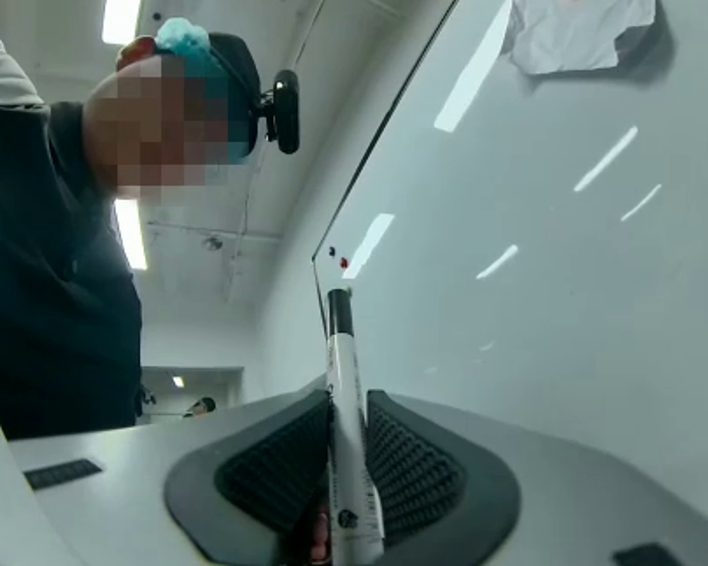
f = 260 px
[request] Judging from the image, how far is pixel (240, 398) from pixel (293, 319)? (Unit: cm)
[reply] 221.4 cm
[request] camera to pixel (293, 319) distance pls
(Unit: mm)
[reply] 2409 mm
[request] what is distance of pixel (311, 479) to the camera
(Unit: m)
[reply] 0.093 m
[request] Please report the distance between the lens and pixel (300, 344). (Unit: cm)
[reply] 221.9 cm
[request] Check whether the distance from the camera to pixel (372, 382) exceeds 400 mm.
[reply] Yes
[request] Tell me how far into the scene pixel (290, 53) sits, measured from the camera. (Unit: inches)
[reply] 57.6 in
